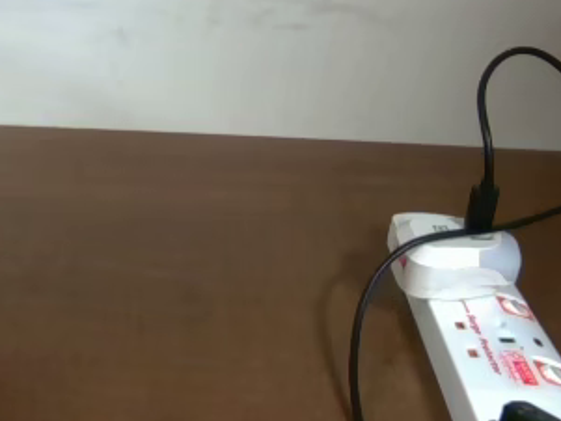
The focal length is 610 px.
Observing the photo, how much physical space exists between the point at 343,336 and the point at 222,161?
0.829ft

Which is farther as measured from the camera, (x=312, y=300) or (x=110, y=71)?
(x=110, y=71)

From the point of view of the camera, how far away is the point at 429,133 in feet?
2.130

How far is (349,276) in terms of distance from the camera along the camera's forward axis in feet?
1.416

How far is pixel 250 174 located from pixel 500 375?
298 mm

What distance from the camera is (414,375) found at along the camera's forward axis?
0.354 metres

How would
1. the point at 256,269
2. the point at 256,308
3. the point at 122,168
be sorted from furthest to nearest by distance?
1. the point at 122,168
2. the point at 256,269
3. the point at 256,308

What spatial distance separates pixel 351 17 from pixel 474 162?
0.621ft

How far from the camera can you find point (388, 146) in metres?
0.645

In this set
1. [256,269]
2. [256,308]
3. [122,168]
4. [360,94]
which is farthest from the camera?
[360,94]

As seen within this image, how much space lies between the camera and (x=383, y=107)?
63.0 centimetres

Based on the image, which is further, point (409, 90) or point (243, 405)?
point (409, 90)

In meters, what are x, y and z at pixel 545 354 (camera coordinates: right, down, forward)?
(0.141, 0.078, 0.344)

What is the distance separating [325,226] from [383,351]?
0.142m

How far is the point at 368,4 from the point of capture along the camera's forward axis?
22.75 inches

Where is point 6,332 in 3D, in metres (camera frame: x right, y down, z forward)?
(-0.162, 0.072, 0.341)

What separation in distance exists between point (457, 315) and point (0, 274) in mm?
290

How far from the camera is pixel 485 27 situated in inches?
23.59

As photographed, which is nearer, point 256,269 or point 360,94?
point 256,269

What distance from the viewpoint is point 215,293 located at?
39.9 cm

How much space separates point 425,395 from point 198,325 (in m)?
0.135

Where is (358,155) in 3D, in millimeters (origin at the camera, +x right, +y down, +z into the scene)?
(75, -55, 614)

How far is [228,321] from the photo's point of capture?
376mm
